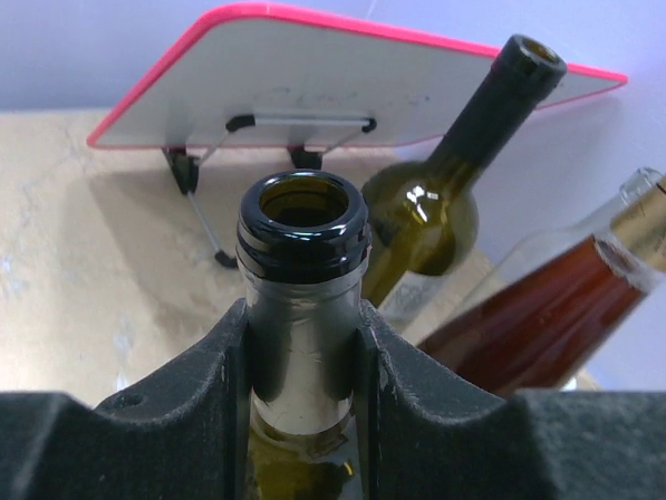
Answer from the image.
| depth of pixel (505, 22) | 54.9cm |
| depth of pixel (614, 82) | 44.5cm |
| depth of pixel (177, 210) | 47.1cm |
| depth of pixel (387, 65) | 31.0cm |
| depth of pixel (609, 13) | 47.0cm |
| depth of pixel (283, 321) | 11.1cm |
